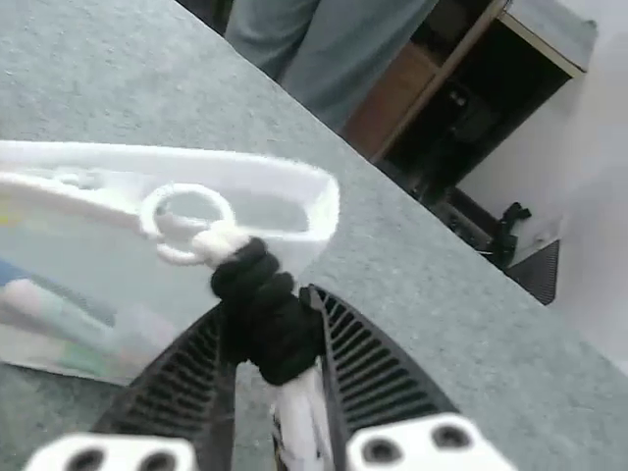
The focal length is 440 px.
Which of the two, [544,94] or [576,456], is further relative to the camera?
[544,94]

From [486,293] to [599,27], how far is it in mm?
1219

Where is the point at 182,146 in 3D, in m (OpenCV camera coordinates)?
(-0.114, -0.075, 0.398)

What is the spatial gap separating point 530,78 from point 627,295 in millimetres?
661

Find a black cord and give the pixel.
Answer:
[263,312]

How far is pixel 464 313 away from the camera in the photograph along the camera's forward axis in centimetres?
44.9

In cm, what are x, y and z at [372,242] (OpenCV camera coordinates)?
(6.3, 1.3, 44.2)

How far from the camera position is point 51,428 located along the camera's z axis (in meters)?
0.250

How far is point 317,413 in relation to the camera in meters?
0.115

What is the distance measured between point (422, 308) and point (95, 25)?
1.364 ft

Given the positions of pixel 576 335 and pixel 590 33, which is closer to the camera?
pixel 576 335

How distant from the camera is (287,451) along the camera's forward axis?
11.5 cm

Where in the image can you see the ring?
(187, 221)

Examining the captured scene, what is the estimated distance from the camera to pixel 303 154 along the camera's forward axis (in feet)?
1.530

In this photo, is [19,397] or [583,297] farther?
[583,297]

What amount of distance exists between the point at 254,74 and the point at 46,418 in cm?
38.7

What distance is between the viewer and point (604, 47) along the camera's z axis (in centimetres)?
127.1

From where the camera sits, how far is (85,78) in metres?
0.390

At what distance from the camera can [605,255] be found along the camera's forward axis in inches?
40.67
